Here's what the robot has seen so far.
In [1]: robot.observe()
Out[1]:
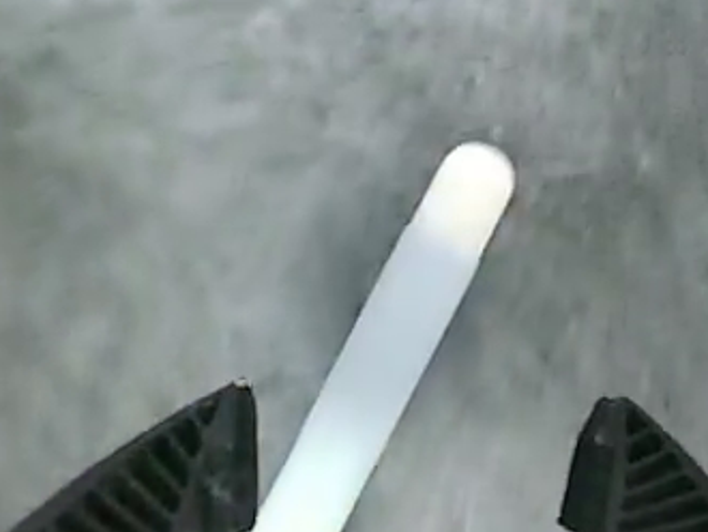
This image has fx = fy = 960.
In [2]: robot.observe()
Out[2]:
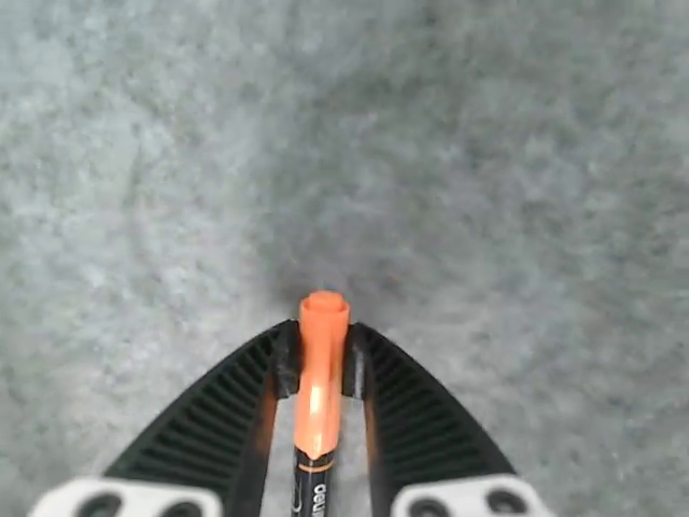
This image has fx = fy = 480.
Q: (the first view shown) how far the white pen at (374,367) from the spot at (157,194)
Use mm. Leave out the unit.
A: 44
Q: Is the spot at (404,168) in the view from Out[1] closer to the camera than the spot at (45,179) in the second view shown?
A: nope
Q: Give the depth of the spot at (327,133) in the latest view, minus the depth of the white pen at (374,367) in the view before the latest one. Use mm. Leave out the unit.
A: -31
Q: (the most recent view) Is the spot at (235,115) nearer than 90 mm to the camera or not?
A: nope
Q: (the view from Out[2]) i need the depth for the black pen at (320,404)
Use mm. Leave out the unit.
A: 120
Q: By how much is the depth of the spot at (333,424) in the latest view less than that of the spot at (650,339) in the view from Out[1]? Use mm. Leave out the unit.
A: 31
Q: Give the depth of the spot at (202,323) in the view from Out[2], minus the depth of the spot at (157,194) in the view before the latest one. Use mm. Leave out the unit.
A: -20
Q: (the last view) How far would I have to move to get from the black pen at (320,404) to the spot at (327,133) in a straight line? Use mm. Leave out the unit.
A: 67
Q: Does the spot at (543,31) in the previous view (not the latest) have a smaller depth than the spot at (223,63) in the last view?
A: nope
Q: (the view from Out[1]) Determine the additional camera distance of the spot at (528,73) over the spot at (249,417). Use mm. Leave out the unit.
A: 30
